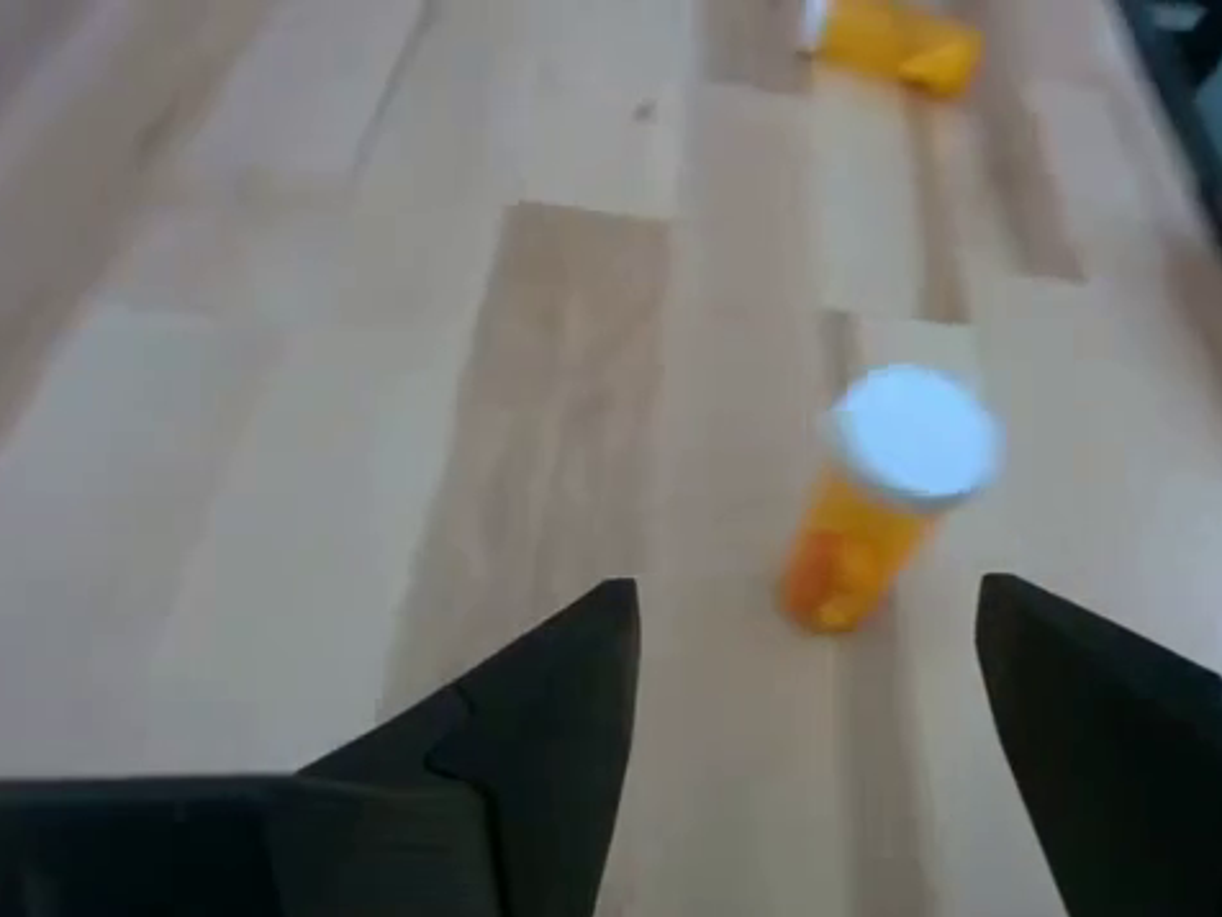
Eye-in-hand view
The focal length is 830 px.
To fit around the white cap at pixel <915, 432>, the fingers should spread 26 mm.
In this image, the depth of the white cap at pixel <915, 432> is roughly 135 mm.
